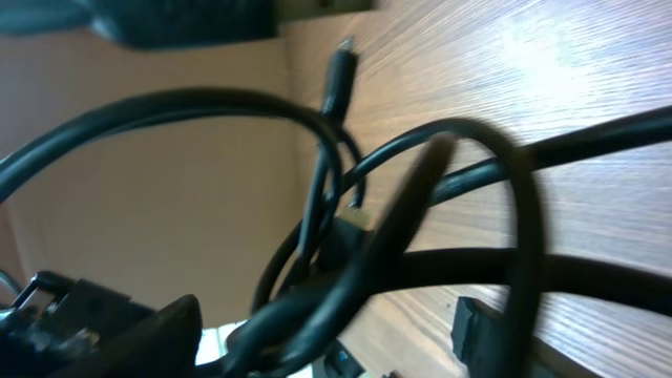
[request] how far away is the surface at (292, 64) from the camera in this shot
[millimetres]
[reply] Roughly 792 mm from the viewpoint.
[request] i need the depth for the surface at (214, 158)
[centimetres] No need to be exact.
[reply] About 79 cm from the camera.
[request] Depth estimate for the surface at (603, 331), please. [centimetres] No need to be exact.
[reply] Its depth is about 24 cm.
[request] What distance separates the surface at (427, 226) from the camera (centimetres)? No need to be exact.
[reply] The surface at (427, 226) sits about 40 cm away.
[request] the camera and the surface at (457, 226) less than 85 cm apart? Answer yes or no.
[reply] Yes.
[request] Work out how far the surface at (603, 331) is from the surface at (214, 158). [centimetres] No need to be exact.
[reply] 74 cm or so.
